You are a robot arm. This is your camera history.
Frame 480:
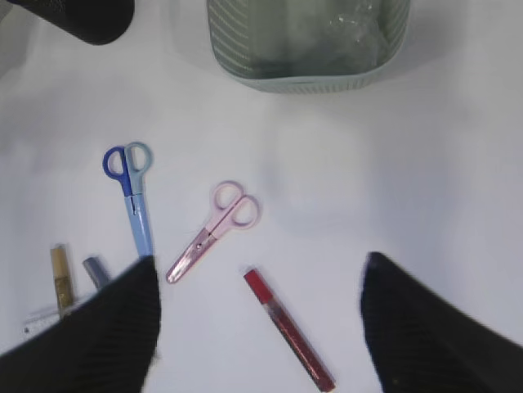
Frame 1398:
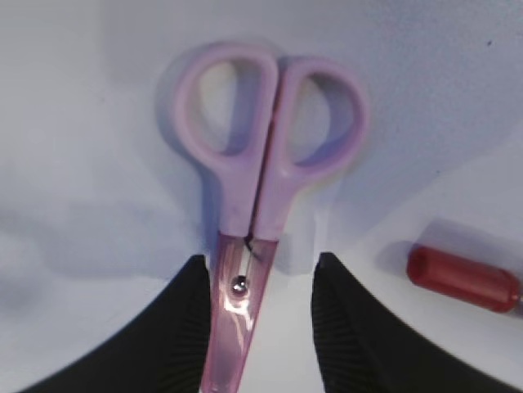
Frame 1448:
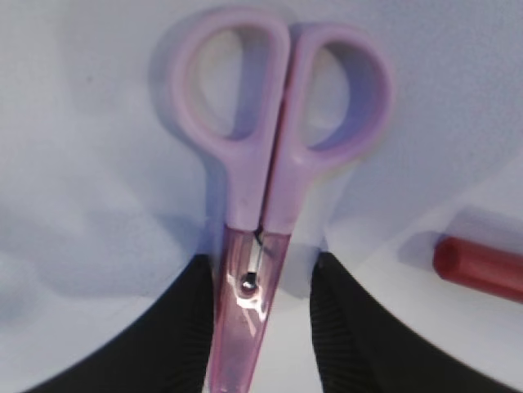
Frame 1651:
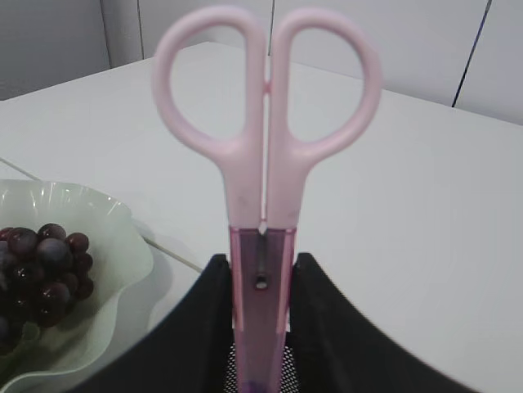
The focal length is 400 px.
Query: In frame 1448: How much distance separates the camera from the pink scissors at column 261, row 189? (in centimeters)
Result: 10.3 cm
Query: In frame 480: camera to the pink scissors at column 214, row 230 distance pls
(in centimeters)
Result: 40.0 cm
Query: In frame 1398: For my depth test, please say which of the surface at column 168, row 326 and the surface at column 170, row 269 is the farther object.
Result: The surface at column 170, row 269
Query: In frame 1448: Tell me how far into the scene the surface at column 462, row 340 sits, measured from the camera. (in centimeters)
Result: 14.1 cm
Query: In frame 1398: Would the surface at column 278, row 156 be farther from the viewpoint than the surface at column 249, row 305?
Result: No
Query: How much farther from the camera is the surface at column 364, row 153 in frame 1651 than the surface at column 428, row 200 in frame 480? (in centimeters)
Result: 18.7 cm
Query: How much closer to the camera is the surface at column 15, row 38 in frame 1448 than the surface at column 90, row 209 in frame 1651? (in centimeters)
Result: 25.7 cm
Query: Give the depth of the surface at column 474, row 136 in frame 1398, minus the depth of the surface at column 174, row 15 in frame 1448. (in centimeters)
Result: 3.0 cm
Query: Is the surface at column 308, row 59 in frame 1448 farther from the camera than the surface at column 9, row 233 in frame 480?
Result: No
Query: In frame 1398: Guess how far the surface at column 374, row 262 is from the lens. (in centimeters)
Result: 13.5 cm
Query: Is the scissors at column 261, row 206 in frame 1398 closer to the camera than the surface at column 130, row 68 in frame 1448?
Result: No
